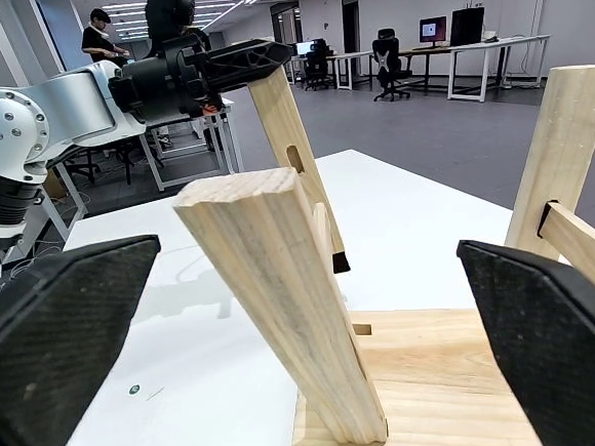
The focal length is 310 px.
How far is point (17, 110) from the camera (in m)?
0.234
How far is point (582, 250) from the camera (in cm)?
19.3
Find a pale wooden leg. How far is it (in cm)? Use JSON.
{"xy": [568, 150], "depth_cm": 20.0}
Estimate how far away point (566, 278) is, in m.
0.063
